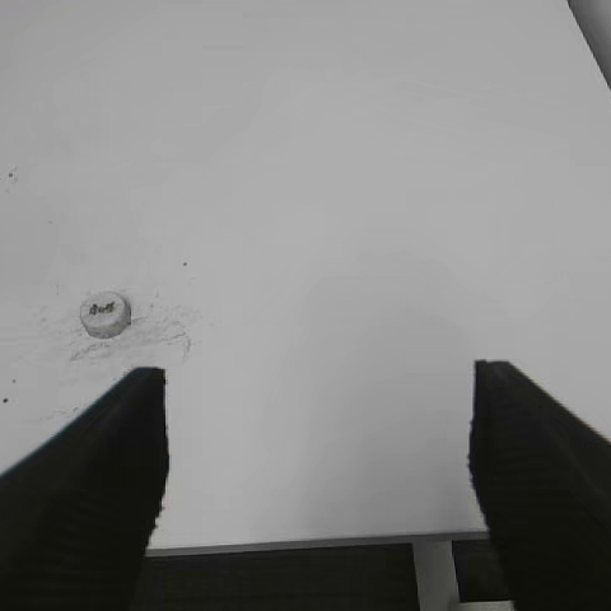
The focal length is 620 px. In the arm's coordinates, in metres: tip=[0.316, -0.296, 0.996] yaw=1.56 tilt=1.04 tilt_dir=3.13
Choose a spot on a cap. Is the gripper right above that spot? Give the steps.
Cap: at (103, 315)
Where the gripper would land: (315, 603)
Offset right in the image ~ -0.132 m
Offset up in the image ~ 0.164 m
Image right, in the arm's axes = (cos(yaw), sin(yaw)) = (cos(1.56), sin(1.56)) = (0.011, 1.000)
Image up, in the arm's axes = (-sin(yaw), cos(yaw)) = (-1.000, 0.011)
Move = offset right * image right + offset up * image up = -0.132 * (0.011, 1.000) + 0.164 * (-1.000, 0.011) = (-0.165, -0.130) m
Target = tip + move = (0.316, -0.296) + (-0.165, -0.130) = (0.151, -0.426) m
Length of the move = sqrt((-0.165)**2 + (-0.130)**2) = 0.210 m
Lined up (within 0.02 m)? 0.210 >= 0.02, so no
